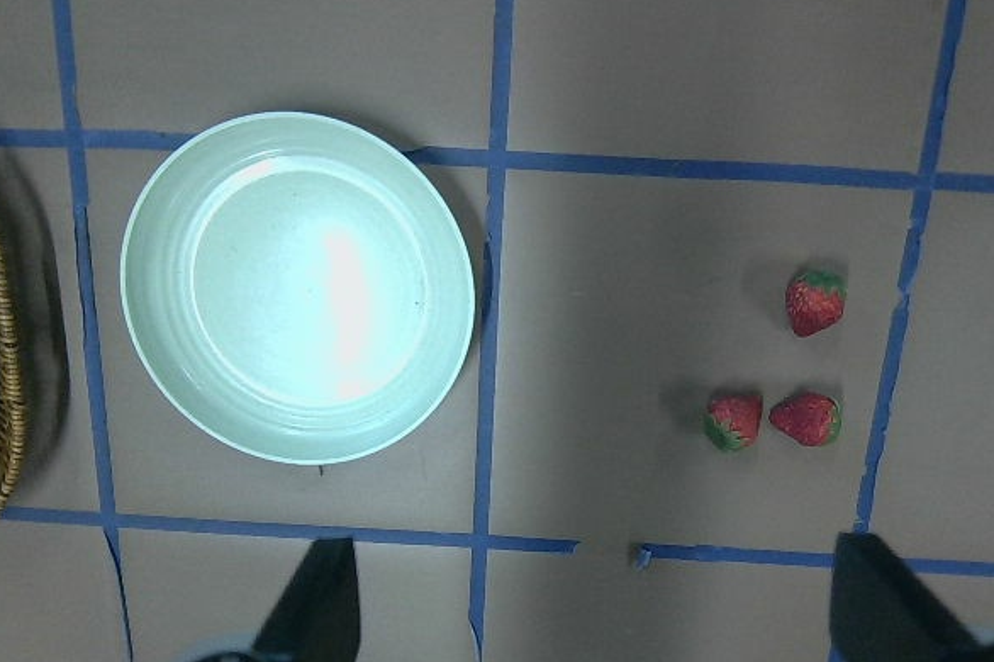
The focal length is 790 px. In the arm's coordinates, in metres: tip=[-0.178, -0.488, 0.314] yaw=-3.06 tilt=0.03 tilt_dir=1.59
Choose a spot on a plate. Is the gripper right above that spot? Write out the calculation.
Plate: pixel (297, 275)
Where the gripper would land: (568, 303)
Error right in the picture ~ -0.155 m
Error up in the picture ~ 0.020 m
Picture right, in the arm's axes = (cos(yaw), sin(yaw)) = (cos(-3.06), sin(-3.06)) = (-0.997, -0.082)
Picture up, in the arm's axes = (-sin(yaw), cos(yaw)) = (0.082, -0.997)
Move = error right * picture right + error up * picture up = -0.155 * (-0.997, -0.082) + 0.020 * (0.082, -0.997) = (0.156, -0.007) m
Target = tip + move = (-0.178, -0.488) + (0.156, -0.007) = (-0.022, -0.495) m
Length of the move = sqrt(0.156**2 + (-0.007)**2) = 0.156 m
Lined up (within 0.02 m)? 0.156 >= 0.02, so no
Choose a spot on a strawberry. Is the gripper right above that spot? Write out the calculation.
Strawberry: pixel (815, 292)
Where the gripper would land: (568, 303)
Error right in the picture ~ 0.132 m
Error up in the picture ~ 0.009 m
Picture right, in the arm's axes = (cos(yaw), sin(yaw)) = (cos(-3.06), sin(-3.06)) = (-0.997, -0.082)
Picture up, in the arm's axes = (-sin(yaw), cos(yaw)) = (0.082, -0.997)
Move = error right * picture right + error up * picture up = 0.132 * (-0.997, -0.082) + 0.009 * (0.082, -0.997) = (-0.131, -0.020) m
Target = tip + move = (-0.178, -0.488) + (-0.131, -0.020) = (-0.309, -0.508) m
Length of the move = sqrt((-0.131)**2 + (-0.020)**2) = 0.133 m
Lined up (within 0.02 m)? 0.133 >= 0.02, so no
